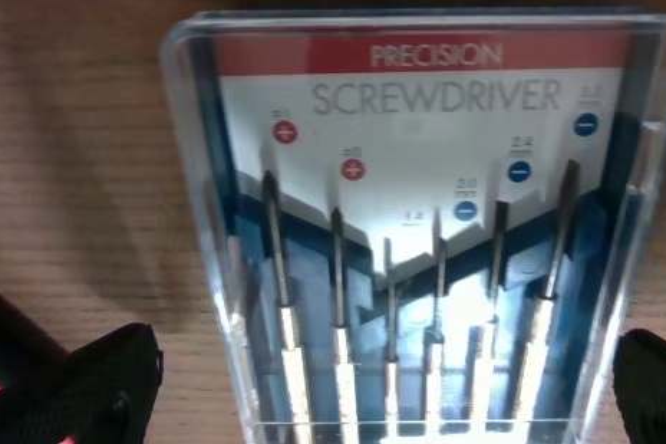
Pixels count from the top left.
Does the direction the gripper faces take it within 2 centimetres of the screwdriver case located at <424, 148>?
No.

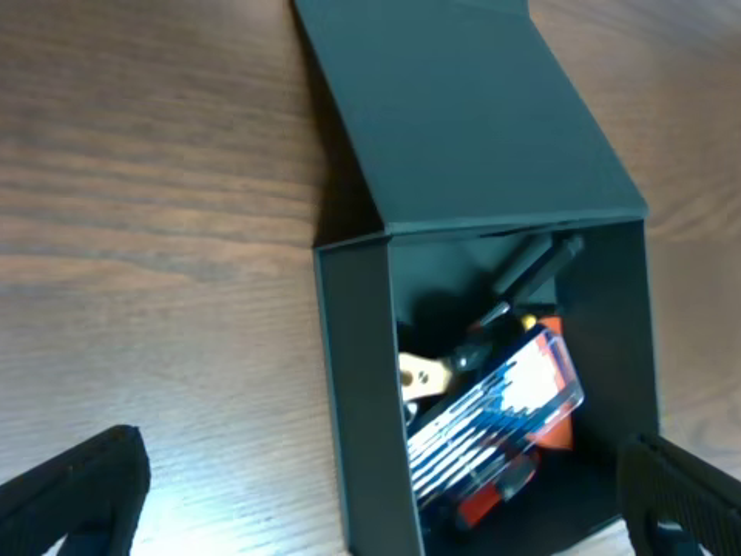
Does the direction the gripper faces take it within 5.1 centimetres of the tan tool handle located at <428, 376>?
No.

